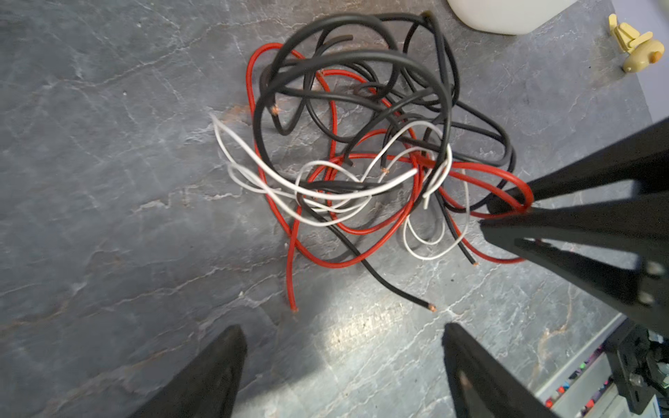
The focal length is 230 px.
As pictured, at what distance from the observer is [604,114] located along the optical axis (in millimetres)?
334

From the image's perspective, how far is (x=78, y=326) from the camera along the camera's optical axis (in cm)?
10.3

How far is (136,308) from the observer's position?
0.11 metres

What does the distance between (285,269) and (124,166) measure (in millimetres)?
95

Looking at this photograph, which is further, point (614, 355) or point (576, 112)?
point (576, 112)

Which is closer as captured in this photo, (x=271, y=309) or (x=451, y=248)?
(x=271, y=309)

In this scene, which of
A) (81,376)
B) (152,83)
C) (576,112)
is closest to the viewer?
(81,376)

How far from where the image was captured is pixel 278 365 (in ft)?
0.43

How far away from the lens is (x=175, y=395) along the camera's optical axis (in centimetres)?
6.1

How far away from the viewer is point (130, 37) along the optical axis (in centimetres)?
12.8

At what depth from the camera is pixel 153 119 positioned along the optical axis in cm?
12.6

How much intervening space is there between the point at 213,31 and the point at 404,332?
0.723ft

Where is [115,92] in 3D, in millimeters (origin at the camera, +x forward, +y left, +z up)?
(122, 116, 55)

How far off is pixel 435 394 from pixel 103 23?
0.29 metres

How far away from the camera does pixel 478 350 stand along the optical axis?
0.254 feet

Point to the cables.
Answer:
(361, 156)

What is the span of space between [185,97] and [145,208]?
6.1 centimetres

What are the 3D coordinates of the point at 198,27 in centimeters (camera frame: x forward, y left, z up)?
(14.2, 8.5, 10.1)
